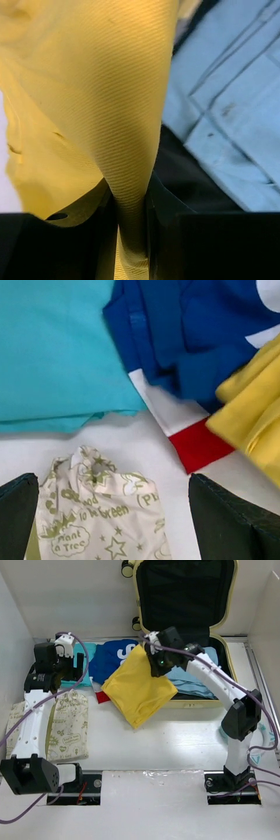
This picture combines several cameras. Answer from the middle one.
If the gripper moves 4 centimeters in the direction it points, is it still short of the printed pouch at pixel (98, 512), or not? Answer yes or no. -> yes
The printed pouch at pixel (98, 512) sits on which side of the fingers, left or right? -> left
